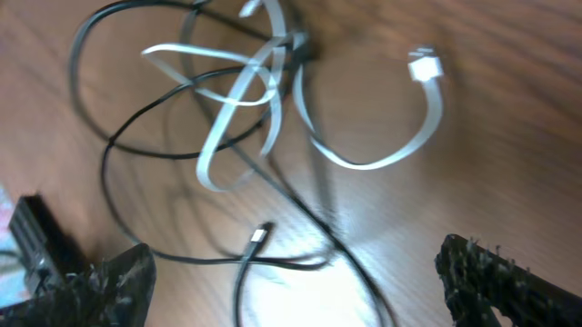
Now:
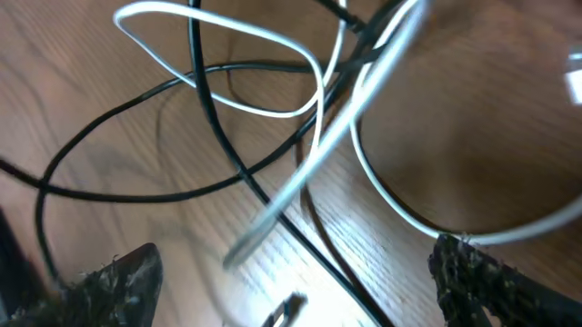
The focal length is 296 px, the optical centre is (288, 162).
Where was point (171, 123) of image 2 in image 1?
[179, 116]
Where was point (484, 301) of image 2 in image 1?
on the gripper
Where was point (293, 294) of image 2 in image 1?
[267, 222]
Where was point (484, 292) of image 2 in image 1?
on the gripper
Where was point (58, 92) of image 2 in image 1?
[88, 100]
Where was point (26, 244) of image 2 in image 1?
[65, 222]
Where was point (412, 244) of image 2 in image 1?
[337, 176]
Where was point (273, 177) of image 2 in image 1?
[251, 145]
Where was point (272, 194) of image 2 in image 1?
[251, 157]
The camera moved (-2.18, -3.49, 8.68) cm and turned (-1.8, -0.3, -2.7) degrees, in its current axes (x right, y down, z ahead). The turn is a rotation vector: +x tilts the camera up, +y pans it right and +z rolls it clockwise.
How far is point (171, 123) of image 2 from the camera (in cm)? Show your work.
In image 1: (179, 116)
Lens distortion: small
Without the rotation = (179, 116) rotated by (1.8, 0.3, 2.7) degrees = (183, 101)
Shift in y = 101 - 123 = -22 px
Pixels from centre = 101 - 162 = -61 px
Depth = (focal length * move down - pixels from centre * move ahead) / shift = (296 * (-3.49) - (-61) * 8.68) / (-22) = (-1033.04 - (-529.48)) / (-22) = -503.56 / (-22) = 22.9 cm
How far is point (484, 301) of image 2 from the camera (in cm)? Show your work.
In image 1: it moves with the camera, so can't triangulate
Depth by eye ≈ 6.9 cm
